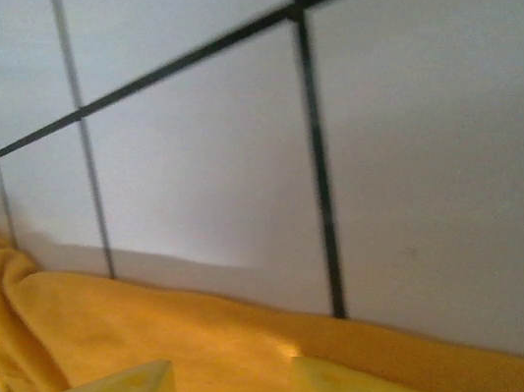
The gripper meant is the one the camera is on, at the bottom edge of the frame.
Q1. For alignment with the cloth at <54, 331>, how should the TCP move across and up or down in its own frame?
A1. It's 7 centimetres left and 4 centimetres down in the gripper's frame.

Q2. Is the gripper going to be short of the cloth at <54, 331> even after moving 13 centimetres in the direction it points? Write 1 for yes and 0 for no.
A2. 0

